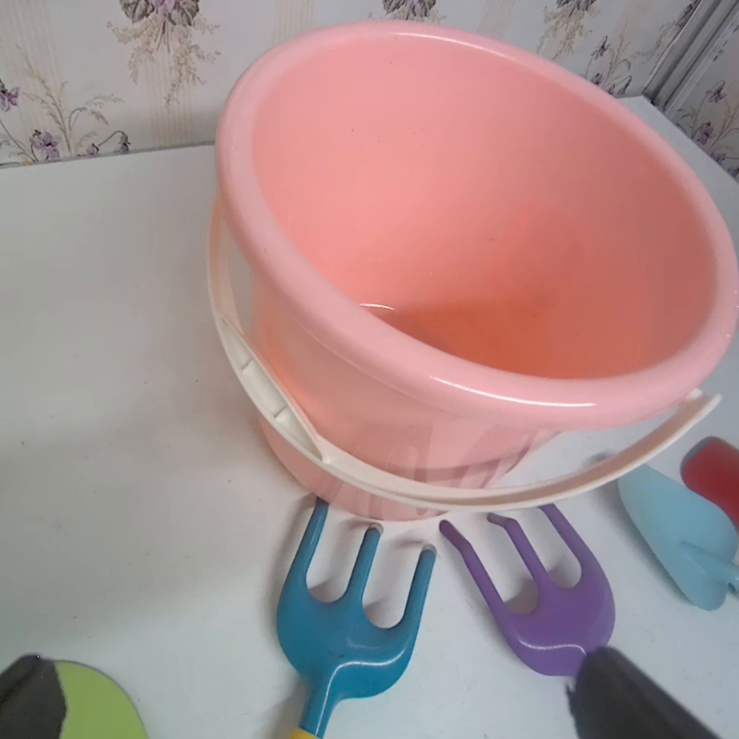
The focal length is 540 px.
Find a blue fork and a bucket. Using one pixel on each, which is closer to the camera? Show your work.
Blue fork: pixel (349, 659), depth ~ 26.2 cm
Bucket: pixel (483, 242), depth ~ 33.6 cm
Depths: 26.2 < 33.6
Answer: blue fork
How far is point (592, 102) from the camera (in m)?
0.263
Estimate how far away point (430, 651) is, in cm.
29.3
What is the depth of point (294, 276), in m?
0.170
